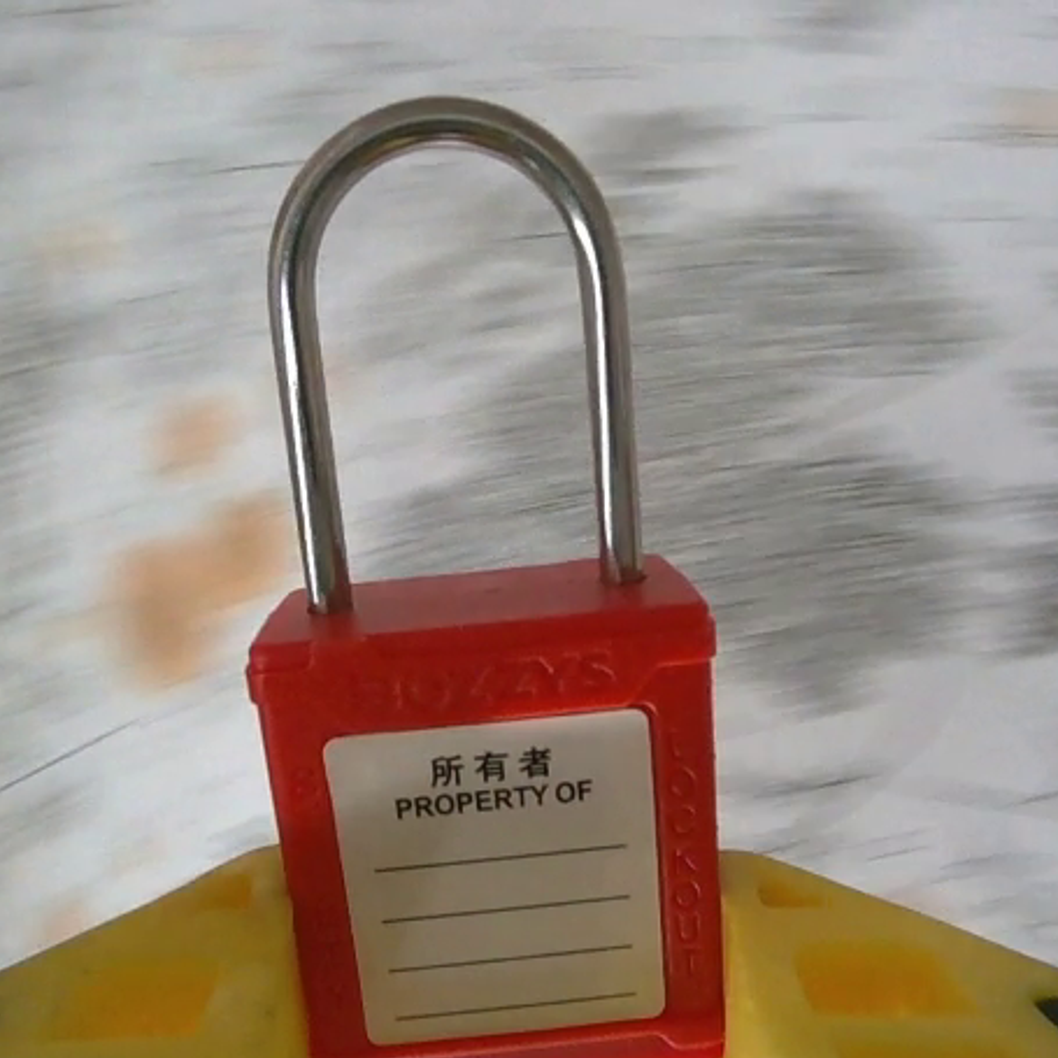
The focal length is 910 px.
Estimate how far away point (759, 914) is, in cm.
7.6
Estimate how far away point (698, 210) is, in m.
0.195
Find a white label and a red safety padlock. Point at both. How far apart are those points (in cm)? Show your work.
White label: pixel (494, 873), depth ≈ 8.0 cm
Red safety padlock: pixel (489, 815), depth ≈ 7.9 cm
Difference in the image plane ≈ 0.6 cm
Depth difference = 8.0 - 7.9 = 0.1 cm
Total distance = √(difference in the image plane² + depth difference²) = √(0.6² + 0.1²) = 0.6 cm
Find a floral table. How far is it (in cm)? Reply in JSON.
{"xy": [959, 349], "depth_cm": 17.3}
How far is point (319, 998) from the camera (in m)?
0.080
